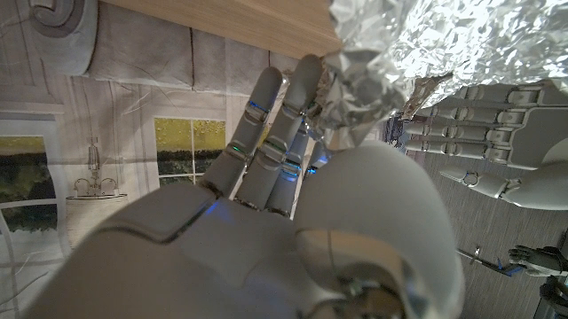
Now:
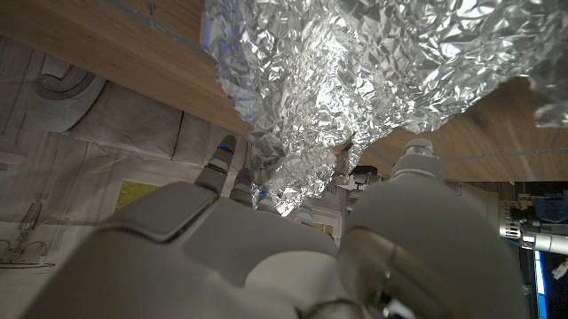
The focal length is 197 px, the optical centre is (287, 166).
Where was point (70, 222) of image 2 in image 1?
[124, 161]
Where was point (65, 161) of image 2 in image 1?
[97, 105]
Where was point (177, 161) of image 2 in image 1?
[198, 91]
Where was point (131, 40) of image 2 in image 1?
out of view
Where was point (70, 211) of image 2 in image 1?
[120, 151]
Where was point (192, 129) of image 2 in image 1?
[205, 50]
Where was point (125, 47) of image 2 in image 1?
out of view
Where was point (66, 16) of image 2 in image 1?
out of view
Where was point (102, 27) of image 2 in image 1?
out of view
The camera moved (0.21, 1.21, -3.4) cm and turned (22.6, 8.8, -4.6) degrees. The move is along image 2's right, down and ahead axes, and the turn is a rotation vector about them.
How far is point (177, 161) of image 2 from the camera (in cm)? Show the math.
In image 1: (198, 91)
Lens distortion: small
Without the rotation = (198, 91) rotated by (-22.6, -8.8, 4.6) degrees = (170, 162)
Disparity in x = 170 - 177 = -7 px, too small to triangulate
Estimated depth ~ 48.8 cm
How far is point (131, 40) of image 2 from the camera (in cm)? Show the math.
In image 1: out of view, so can't triangulate
Estimated depth ~ 28.8 cm
